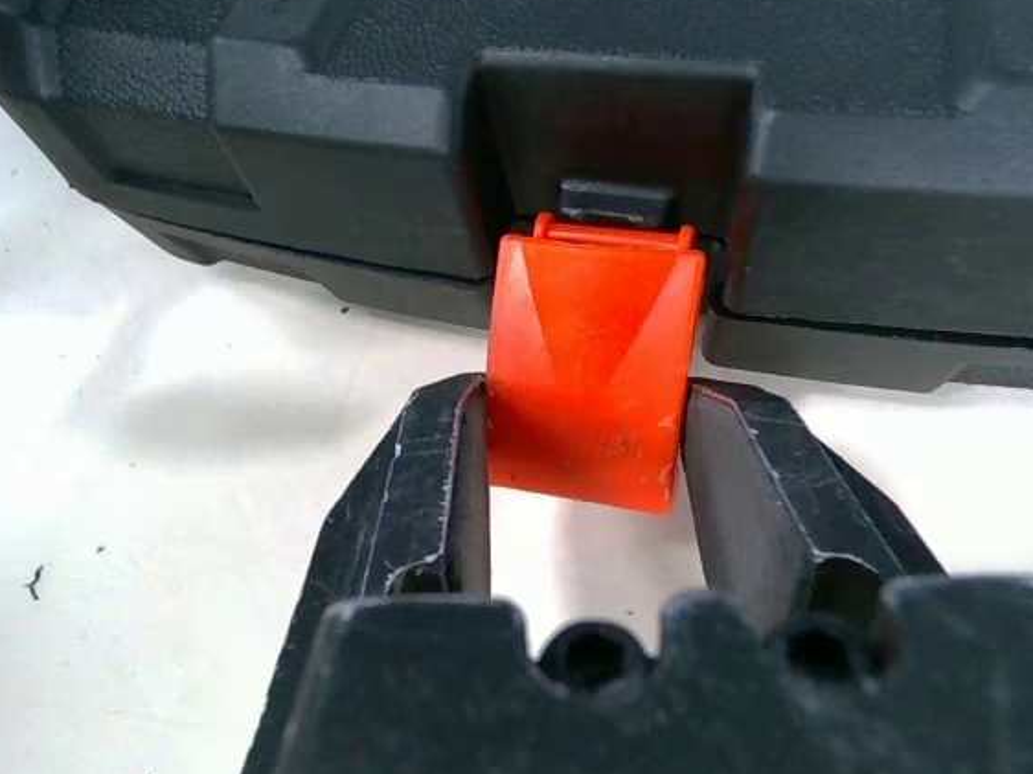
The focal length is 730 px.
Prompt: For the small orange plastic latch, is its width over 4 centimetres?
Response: Nope.

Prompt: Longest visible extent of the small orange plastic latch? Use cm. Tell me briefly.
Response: Best guess, 4.0 centimetres.

